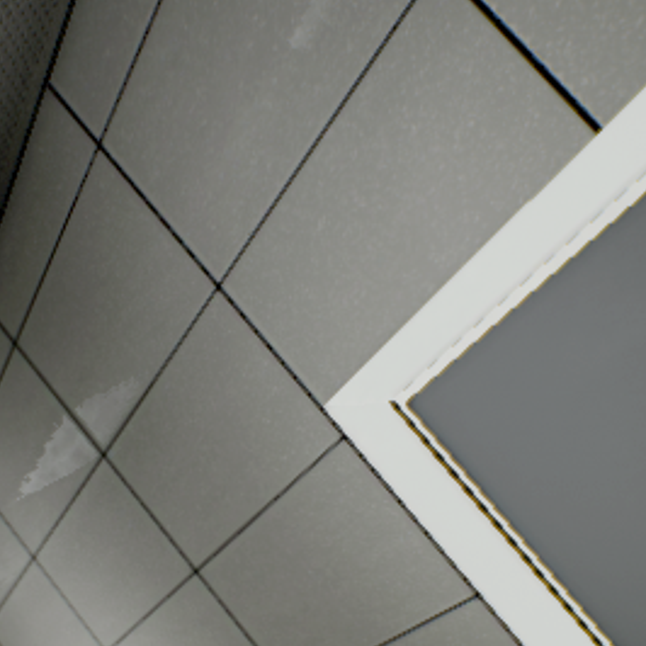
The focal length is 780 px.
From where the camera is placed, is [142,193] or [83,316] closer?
[142,193]

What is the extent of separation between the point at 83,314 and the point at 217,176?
0.68 m

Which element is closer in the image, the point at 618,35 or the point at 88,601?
the point at 618,35

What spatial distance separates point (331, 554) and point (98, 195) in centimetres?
114

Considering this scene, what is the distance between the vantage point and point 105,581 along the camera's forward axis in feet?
8.73

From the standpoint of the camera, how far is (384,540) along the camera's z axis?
1.92 metres

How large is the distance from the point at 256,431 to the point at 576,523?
2.70 ft

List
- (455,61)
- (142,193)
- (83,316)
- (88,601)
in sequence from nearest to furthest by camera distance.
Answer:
1. (455,61)
2. (142,193)
3. (83,316)
4. (88,601)

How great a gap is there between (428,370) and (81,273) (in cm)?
109

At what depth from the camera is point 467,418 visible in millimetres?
1699

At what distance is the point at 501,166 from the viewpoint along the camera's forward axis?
5.13 feet

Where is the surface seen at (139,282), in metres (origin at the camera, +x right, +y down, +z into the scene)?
(-0.51, -0.10, 2.14)

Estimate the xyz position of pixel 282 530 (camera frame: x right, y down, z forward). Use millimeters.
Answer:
(-111, 577, 2098)

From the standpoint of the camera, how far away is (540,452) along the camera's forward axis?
64.2 inches

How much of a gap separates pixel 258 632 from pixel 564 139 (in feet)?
5.17

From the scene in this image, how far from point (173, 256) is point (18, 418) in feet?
3.47

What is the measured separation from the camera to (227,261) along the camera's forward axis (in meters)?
1.96

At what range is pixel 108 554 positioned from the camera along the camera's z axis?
2601 mm

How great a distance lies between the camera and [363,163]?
5.60ft

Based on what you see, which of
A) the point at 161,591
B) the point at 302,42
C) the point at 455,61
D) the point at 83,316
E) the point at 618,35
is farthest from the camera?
the point at 161,591

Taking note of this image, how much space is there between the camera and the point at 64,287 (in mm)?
2318

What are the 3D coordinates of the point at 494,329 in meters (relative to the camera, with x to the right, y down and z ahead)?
(0.32, 0.03, 1.62)

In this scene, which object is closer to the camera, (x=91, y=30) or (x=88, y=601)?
(x=91, y=30)
